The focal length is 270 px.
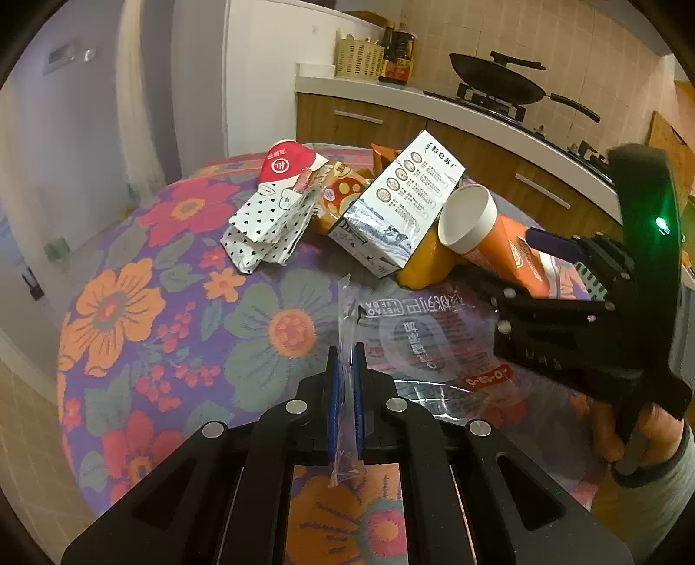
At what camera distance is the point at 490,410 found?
0.14 meters

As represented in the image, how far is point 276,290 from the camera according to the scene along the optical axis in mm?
193

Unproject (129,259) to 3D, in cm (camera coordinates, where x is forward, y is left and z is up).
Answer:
(20.0, 21.7, 2.8)

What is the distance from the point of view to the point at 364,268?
0.22 m

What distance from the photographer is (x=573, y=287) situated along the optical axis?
0.766ft

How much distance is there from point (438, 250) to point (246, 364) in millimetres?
157

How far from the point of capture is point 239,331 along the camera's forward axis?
16.6 centimetres

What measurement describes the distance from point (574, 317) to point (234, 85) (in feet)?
2.33

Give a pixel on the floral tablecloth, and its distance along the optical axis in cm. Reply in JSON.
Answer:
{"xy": [143, 304], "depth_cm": 17.0}

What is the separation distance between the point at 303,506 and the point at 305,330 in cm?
11.0

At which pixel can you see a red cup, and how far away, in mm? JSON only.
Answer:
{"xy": [282, 161], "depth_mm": 279}

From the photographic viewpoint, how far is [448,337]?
178mm

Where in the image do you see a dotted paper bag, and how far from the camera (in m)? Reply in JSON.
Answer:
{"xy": [269, 226], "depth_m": 0.204}

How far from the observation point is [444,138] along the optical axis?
1.669 feet

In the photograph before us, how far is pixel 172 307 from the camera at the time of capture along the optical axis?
172 millimetres

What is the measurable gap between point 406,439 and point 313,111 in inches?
31.56

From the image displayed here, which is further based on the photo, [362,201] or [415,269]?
[415,269]

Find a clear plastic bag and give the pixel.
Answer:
(425, 339)

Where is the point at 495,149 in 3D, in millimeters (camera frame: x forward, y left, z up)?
(454, -316, 297)

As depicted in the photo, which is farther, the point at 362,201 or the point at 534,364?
the point at 362,201

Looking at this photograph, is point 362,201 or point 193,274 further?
point 193,274
